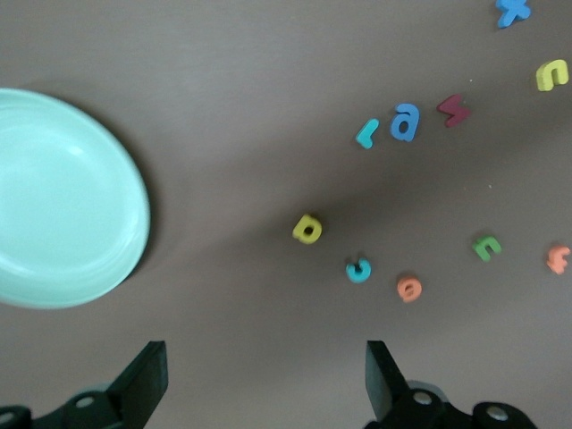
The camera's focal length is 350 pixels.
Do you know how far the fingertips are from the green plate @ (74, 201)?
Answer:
That's about 0.258 m.
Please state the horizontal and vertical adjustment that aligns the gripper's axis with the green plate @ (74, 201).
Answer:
It's 0.190 m left and 0.064 m up in the gripper's frame.
